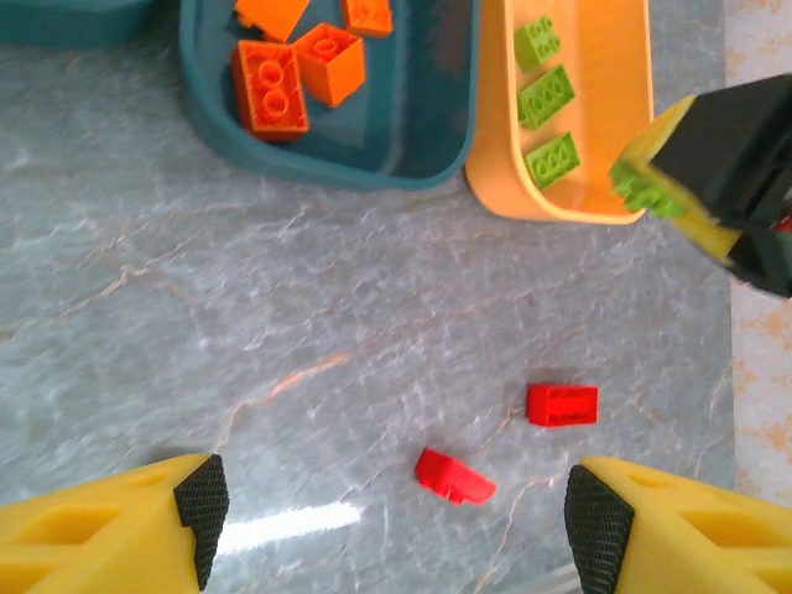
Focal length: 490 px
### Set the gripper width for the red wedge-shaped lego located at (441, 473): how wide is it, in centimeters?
Around 2.4 cm.

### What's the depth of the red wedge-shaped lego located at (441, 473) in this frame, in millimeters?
Around 318 mm.

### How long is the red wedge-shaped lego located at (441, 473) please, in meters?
Around 0.053 m.

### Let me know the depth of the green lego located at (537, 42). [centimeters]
Around 38.5 cm.

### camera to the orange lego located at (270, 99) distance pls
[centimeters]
Around 27.0 cm.

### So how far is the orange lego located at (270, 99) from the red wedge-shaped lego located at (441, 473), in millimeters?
Around 252 mm.

